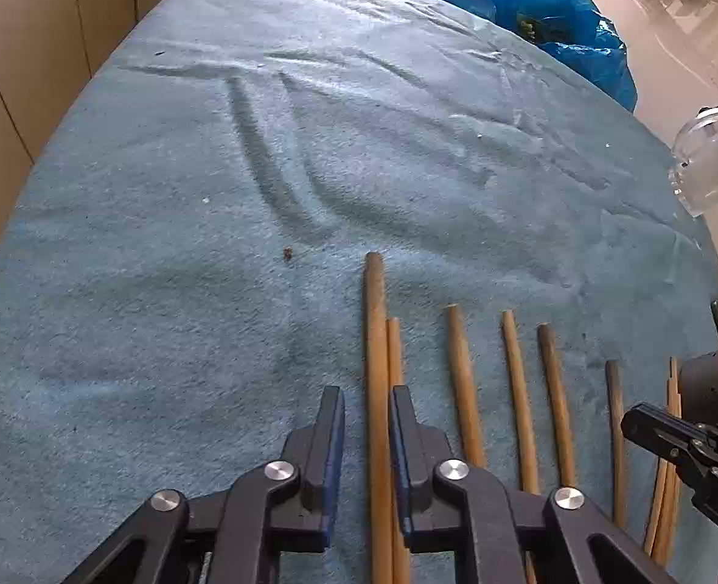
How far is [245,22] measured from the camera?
7.77 inches

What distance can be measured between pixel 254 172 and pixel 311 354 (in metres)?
0.085

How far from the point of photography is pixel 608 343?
19.7 cm

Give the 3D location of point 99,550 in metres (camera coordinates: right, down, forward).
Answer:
(-0.052, 0.050, 0.046)

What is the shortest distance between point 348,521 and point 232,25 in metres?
0.285

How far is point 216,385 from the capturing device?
0.124 meters

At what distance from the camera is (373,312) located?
0.496 feet

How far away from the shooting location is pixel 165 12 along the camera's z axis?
0.181 meters

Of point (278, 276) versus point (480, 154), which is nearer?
point (278, 276)

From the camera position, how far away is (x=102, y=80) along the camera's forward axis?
0.488 ft

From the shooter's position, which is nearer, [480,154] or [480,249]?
[480,249]

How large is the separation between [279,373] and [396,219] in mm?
89

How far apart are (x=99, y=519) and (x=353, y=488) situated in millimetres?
97

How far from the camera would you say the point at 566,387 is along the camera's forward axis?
0.174 meters

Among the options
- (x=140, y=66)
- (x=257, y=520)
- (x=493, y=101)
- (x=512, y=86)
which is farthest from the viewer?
(x=512, y=86)

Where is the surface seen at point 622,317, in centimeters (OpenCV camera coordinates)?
(18.2, 1.7, 21.2)

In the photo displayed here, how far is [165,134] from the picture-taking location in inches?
5.94

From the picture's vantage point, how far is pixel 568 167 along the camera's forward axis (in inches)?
9.81

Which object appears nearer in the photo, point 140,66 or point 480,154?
point 140,66

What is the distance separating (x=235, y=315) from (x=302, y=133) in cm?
9.9

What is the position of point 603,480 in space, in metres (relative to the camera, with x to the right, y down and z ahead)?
(0.142, 0.109, 0.162)

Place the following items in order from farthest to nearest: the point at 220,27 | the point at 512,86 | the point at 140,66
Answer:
the point at 512,86 → the point at 220,27 → the point at 140,66

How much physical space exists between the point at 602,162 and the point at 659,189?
13.4 cm
